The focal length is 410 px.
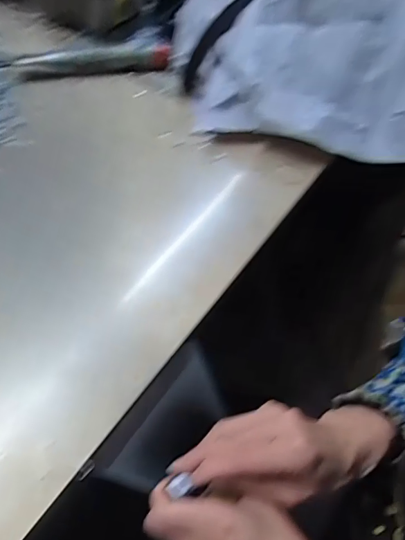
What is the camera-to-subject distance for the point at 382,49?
528mm

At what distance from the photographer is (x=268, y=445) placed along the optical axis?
27.2cm

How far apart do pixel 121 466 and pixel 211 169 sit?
1.211ft

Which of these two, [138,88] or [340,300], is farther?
[340,300]

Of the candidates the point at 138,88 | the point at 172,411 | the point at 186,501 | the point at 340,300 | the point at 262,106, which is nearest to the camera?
the point at 186,501

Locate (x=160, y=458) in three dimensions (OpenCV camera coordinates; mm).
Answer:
(-39, 175, 350)

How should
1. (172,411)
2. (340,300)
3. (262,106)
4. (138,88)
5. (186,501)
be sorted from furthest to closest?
(340,300)
(138,88)
(262,106)
(172,411)
(186,501)

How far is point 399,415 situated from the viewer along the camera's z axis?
323mm

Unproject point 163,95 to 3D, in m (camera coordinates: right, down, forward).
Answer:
(-0.058, -0.224, 0.599)

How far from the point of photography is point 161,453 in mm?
353

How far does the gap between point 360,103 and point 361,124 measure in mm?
24

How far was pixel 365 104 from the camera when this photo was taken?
0.535 m

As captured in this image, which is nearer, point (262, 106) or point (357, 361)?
point (262, 106)

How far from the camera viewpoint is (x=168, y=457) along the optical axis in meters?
0.354

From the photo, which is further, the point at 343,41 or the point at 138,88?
the point at 138,88

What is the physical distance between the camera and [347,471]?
0.289m

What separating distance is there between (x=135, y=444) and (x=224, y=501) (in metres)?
0.105

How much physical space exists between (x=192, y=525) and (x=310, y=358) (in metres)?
0.758

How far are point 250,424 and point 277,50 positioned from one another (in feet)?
1.465

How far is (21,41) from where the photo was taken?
26.07 inches

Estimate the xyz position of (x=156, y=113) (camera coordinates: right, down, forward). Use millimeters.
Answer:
(-65, -193, 572)

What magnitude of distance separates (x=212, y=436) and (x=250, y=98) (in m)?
0.401

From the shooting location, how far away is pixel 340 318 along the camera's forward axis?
0.940 m
